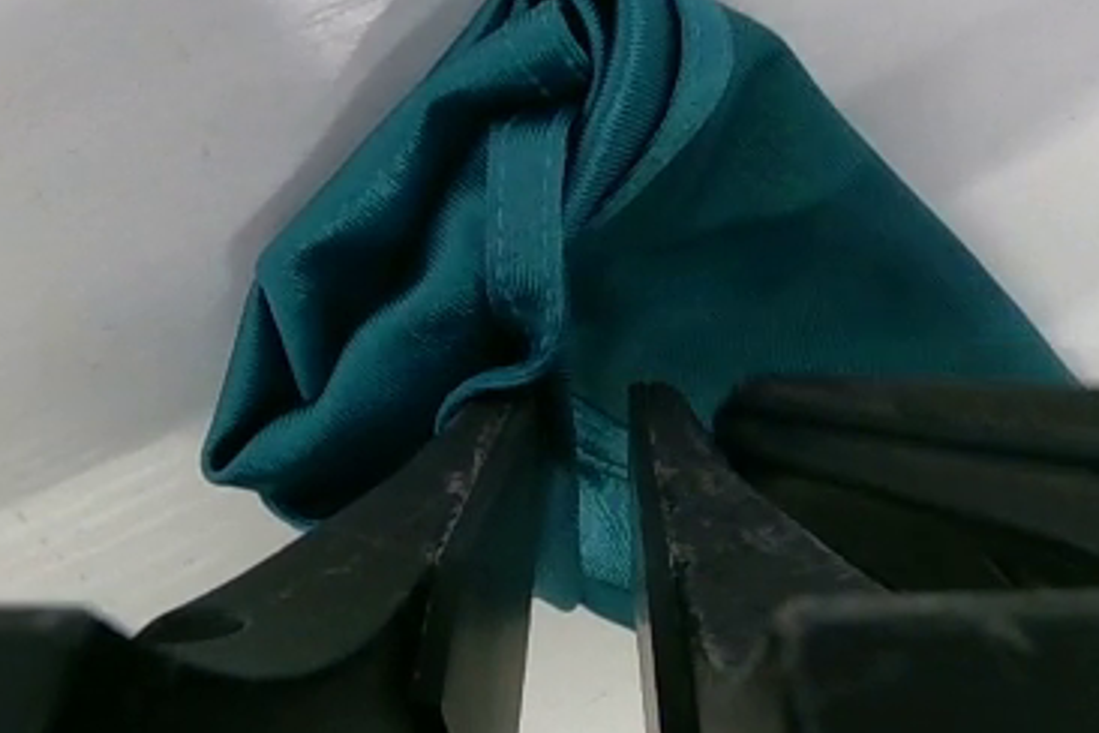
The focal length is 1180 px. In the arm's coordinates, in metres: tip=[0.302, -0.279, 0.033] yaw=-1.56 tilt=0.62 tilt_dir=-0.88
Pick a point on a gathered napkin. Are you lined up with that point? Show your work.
Gathered napkin: pixel (614, 199)
Going straight down, the gripper lands at: (508, 314)
Error right in the picture ≈ 0.008 m
Error up in the picture ≈ 0.024 m
Picture right, in the arm's axes = (cos(yaw), sin(yaw)) = (cos(-1.56), sin(-1.56)) = (0.011, -1.000)
Picture up, in the arm's axes = (-sin(yaw), cos(yaw)) = (1.000, 0.011)
Move = error right * picture right + error up * picture up = 0.008 * (0.011, -1.000) + 0.024 * (1.000, 0.011) = (0.024, -0.008) m
New position = tip + move = (0.302, -0.279) + (0.024, -0.008) = (0.326, -0.287) m
Length of the move = sqrt(0.024^2 + (-0.008)^2) = 0.025 m
Lined up (within 0.02 m)? 0.025 >= 0.02, so no
